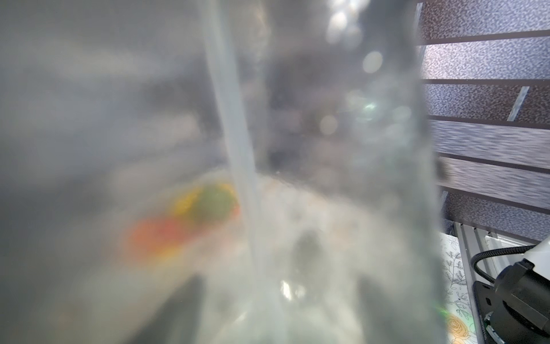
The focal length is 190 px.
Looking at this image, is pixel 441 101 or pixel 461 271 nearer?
pixel 461 271

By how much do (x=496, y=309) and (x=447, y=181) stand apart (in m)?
0.31

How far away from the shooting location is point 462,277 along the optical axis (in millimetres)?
417

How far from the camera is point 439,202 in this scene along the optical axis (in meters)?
0.58

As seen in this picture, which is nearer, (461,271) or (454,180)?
(461,271)

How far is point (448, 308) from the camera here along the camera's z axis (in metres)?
0.36

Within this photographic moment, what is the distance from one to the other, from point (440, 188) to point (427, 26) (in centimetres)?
40.8

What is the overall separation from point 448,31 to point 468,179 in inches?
14.01

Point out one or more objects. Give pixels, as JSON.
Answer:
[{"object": "thin whitish dip tube", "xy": [235, 134]}]

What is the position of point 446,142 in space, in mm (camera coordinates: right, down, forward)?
(460, -73, 526)

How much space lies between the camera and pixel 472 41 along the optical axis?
0.44m

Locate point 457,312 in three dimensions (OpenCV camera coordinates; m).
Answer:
(0.331, 0.245, 0.356)

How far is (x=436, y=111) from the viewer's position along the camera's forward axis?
0.52 metres

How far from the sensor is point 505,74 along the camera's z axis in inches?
16.95

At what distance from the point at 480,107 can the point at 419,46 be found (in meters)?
0.20

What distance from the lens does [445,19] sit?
1.489ft

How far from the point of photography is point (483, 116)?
471 mm
